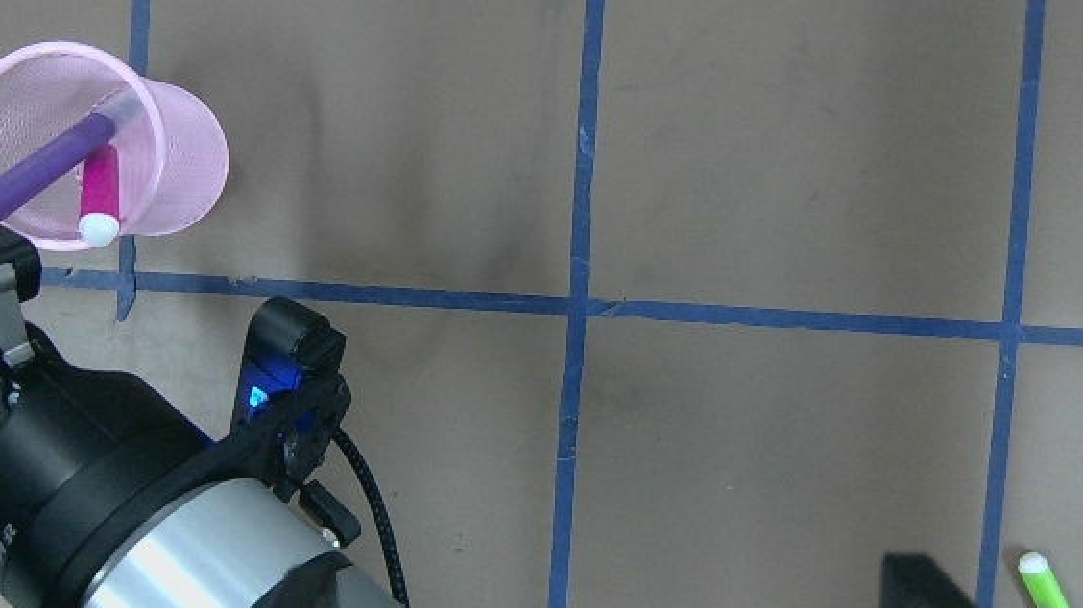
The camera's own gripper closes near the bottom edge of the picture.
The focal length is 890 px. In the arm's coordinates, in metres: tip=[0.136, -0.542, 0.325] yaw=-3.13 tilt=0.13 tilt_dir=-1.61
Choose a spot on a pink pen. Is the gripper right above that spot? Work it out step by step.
Pink pen: pixel (100, 173)
Spot straight below the gripper: (559, 373)
Gap right in the picture: about -0.206 m
Gap up in the picture: about 0.104 m
Picture right, in the arm's axes = (cos(yaw), sin(yaw)) = (cos(-3.13), sin(-3.13)) = (-1.000, -0.012)
Picture up, in the arm's axes = (-sin(yaw), cos(yaw)) = (0.012, -1.000)
Move = gap right * picture right + gap up * picture up = -0.206 * (-1.000, -0.012) + 0.104 * (0.012, -1.000) = (0.207, -0.102) m
Target = tip + move = (0.136, -0.542) + (0.207, -0.102) = (0.343, -0.644) m
Distance to move = sqrt(0.207^2 + (-0.102)^2) = 0.231 m
Lined up (within 0.02 m)? 0.231 >= 0.02, so no
